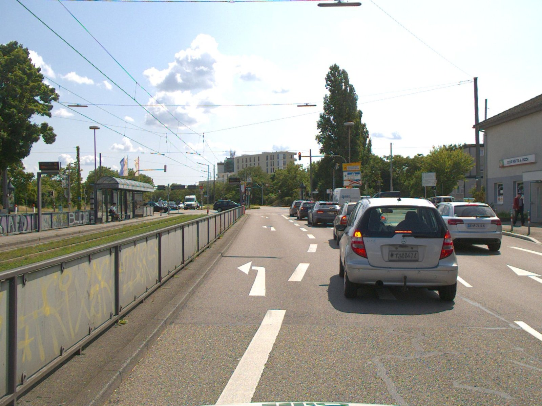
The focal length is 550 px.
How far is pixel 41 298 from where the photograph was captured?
4211 mm

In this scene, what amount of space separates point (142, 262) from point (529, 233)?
19899 millimetres

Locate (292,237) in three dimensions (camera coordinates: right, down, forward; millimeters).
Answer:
(904, 1383, 23056)

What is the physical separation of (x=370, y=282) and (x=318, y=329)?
5.89 feet

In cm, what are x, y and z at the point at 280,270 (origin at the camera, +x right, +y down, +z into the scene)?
(22, 144, 1222)

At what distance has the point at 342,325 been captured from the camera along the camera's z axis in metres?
6.95

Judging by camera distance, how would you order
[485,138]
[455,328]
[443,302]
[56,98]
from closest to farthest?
[455,328], [443,302], [485,138], [56,98]

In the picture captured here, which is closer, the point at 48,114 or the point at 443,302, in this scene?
the point at 443,302

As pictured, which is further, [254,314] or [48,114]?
[48,114]

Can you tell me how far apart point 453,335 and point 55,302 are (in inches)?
173

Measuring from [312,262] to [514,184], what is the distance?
92.4ft

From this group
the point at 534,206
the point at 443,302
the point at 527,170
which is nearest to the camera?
the point at 443,302

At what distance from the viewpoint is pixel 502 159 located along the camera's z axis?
38448 mm

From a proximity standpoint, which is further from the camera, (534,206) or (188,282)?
(534,206)

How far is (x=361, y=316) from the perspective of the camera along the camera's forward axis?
7387 millimetres

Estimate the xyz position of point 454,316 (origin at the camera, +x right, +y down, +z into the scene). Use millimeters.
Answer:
(2478, 1461, 7356)

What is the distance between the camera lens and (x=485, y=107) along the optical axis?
190 feet

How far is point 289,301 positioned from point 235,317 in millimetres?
1342

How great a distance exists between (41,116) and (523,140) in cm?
3751

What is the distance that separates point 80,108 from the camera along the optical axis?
153 ft

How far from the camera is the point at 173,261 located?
33.5 feet

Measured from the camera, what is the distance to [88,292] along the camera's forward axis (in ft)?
17.5

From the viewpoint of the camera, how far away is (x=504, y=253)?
15.9m
